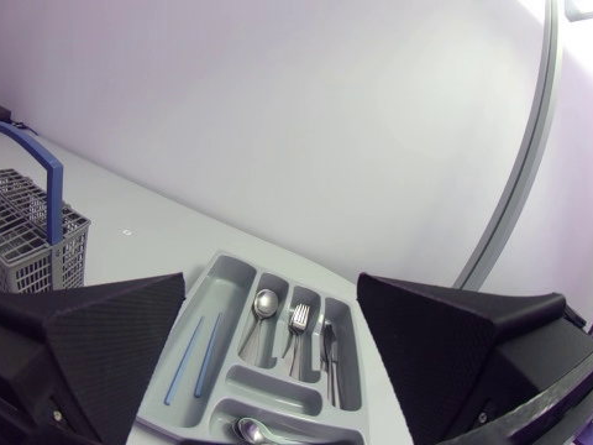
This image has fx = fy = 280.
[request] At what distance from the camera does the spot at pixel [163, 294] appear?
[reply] 3 in
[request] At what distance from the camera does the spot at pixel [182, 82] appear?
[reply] 26 in
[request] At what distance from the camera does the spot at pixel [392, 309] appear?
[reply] 3 in
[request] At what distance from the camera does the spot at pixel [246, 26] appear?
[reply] 25 in
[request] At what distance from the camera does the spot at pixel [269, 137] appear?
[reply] 29 in
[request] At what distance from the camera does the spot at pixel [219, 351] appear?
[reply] 14 in
